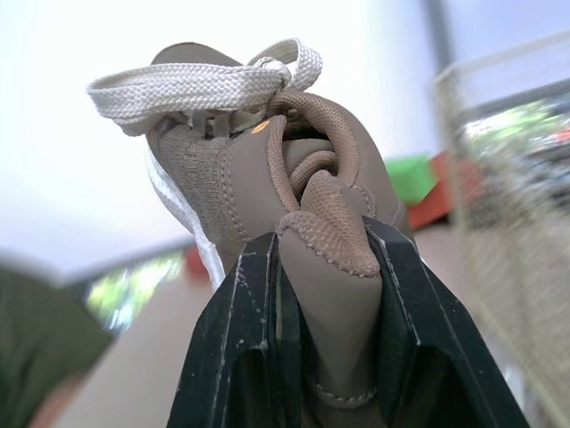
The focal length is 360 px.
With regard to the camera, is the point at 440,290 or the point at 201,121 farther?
the point at 201,121

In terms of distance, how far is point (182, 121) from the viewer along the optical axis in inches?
4.99

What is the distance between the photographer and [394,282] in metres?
0.062

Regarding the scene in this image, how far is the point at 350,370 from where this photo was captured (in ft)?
0.217

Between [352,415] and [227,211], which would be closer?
[352,415]

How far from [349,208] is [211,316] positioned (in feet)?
0.126

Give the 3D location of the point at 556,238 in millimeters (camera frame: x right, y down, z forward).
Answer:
(121, 11, 155)

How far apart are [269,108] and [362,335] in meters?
0.080

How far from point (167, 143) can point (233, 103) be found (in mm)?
30

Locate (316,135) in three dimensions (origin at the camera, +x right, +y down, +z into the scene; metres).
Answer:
(0.010, -0.026, 0.115)

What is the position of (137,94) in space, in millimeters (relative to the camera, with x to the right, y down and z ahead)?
(-48, -39, 114)

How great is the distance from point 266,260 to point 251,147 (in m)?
0.044

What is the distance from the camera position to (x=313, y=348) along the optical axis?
6.6 cm

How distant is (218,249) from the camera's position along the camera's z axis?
0.111 meters

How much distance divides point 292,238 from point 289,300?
0.039 feet

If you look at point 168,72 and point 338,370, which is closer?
point 338,370

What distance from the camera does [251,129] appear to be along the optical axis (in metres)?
0.112

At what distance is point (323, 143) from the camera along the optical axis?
109 mm

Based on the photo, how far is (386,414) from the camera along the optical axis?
0.064 m

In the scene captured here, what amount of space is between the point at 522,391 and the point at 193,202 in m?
0.229

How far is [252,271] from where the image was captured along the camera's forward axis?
66 mm
